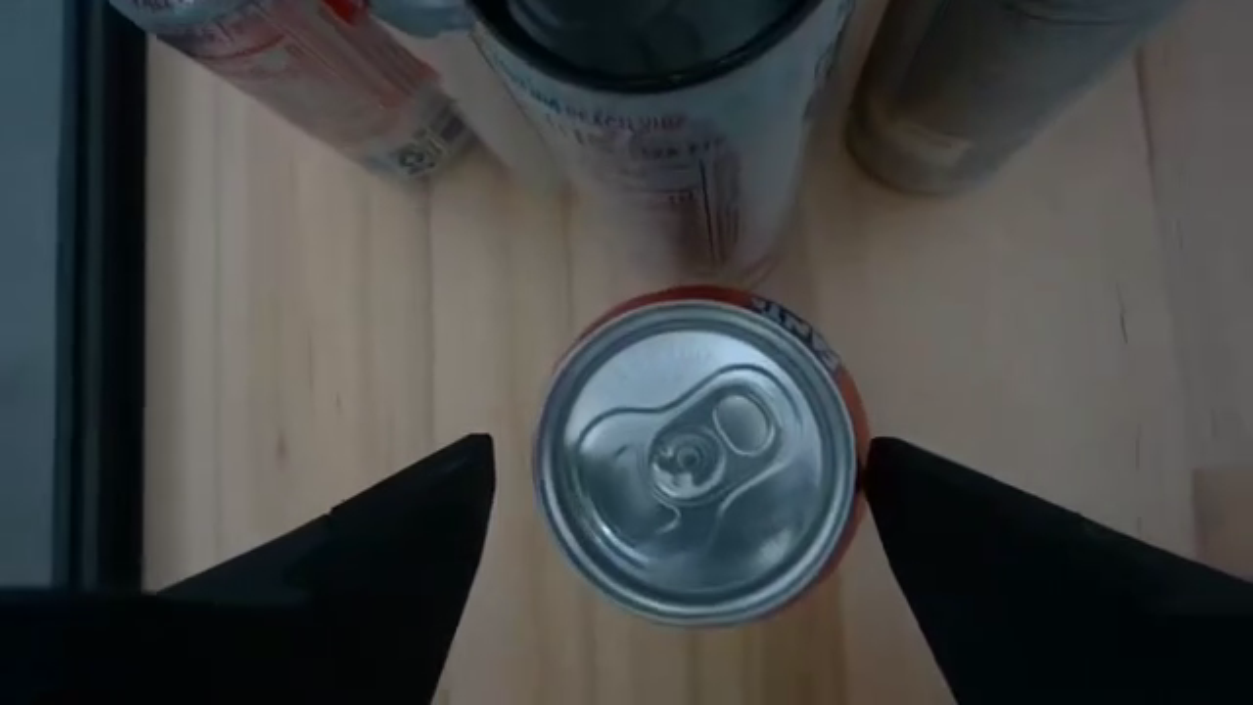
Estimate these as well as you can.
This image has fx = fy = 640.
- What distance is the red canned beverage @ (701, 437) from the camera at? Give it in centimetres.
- 9.9 cm
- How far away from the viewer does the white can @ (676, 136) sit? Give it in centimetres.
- 8.7 cm
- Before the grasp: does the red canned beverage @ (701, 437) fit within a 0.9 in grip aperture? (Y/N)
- N
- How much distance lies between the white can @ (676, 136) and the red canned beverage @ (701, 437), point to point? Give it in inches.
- 1.8 in
